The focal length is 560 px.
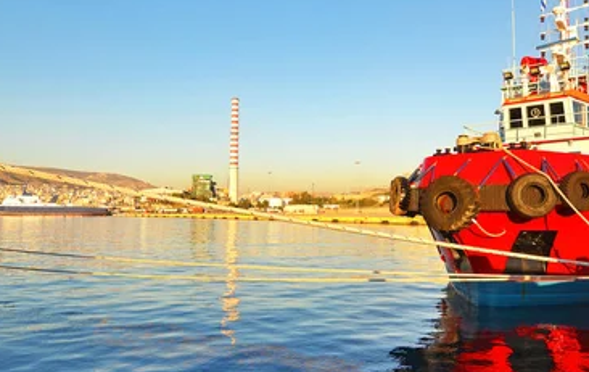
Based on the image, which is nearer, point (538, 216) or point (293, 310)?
point (538, 216)

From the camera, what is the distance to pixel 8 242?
4631 centimetres

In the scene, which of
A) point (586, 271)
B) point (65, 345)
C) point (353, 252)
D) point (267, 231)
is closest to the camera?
point (65, 345)

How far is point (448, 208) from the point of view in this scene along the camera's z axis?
14.0 m

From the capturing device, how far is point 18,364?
10.5m

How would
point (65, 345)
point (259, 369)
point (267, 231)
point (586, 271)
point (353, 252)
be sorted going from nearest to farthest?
point (259, 369) → point (65, 345) → point (586, 271) → point (353, 252) → point (267, 231)

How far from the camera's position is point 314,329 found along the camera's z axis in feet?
44.8

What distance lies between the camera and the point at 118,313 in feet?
52.6

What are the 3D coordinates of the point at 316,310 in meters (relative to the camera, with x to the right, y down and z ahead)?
(0.68, 3.76, 16.72)

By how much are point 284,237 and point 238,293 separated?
40328mm

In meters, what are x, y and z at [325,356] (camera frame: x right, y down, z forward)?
(0.63, 3.38, 10.89)

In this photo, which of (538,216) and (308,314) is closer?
(538,216)

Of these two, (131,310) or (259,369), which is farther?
(131,310)

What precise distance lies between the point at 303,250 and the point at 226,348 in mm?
27958

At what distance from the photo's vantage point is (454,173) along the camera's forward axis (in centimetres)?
1464

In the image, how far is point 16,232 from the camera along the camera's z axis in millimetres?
63321

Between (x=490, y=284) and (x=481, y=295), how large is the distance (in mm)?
633

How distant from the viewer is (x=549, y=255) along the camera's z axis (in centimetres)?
1388

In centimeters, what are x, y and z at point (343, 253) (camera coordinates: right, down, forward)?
(336, 460, 3735)

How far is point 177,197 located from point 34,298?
50.0 ft

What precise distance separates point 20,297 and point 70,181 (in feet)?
50.9

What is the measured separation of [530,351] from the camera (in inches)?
428

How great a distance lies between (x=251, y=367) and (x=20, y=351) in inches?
195
